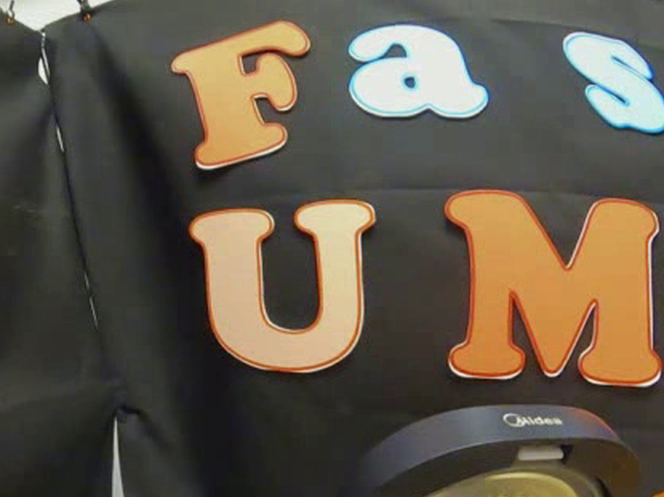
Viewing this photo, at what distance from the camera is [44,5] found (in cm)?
112.4

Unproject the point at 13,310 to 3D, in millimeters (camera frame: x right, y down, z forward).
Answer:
(-513, 102, 711)

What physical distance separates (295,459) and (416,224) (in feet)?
1.681

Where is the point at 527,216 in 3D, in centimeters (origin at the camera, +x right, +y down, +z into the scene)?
(32.5, -7.6, 79.9)

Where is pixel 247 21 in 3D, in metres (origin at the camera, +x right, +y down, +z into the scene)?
(-0.117, -0.557, 1.009)

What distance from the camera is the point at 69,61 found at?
42.31 inches

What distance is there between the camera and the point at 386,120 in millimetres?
898

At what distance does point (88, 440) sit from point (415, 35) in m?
1.096

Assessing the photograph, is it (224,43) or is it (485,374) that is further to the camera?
(224,43)

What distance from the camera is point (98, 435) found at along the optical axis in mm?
855

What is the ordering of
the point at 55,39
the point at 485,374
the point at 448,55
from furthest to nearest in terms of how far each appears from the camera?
the point at 55,39, the point at 448,55, the point at 485,374

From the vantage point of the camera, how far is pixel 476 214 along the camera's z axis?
817mm

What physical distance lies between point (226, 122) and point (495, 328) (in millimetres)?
634

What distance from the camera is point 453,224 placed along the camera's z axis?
2.722 feet

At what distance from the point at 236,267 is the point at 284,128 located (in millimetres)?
313

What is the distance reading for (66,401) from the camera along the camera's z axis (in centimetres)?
76.8

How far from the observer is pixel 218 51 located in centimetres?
100.9

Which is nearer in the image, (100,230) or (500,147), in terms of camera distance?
(500,147)

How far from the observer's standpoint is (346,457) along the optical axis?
0.833 meters

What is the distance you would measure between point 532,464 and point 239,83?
919 millimetres

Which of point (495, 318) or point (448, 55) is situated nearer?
point (495, 318)

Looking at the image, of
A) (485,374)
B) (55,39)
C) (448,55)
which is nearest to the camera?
(485,374)

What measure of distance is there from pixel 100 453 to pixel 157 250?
0.488 m
